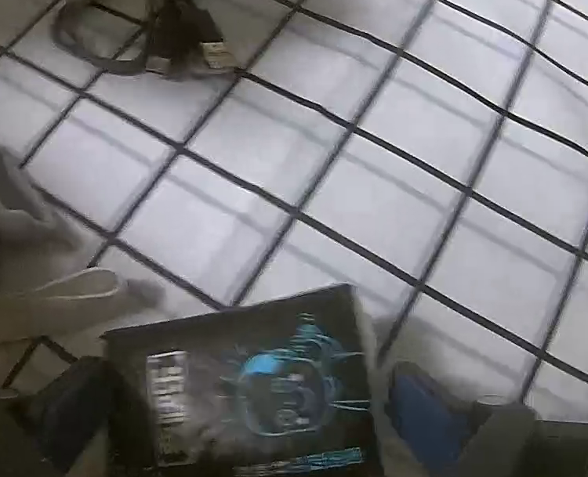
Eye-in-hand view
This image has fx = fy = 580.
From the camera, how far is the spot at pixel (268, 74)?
0.213 m
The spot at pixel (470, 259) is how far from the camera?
0.189 m
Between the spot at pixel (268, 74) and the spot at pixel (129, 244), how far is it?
0.081 m
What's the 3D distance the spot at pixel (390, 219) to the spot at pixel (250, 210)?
0.047 m
